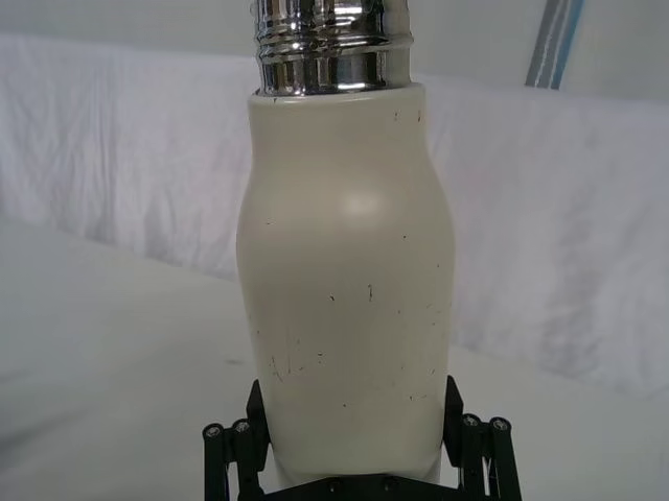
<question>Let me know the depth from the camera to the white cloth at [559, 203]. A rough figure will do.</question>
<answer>The depth is 482 mm.</answer>
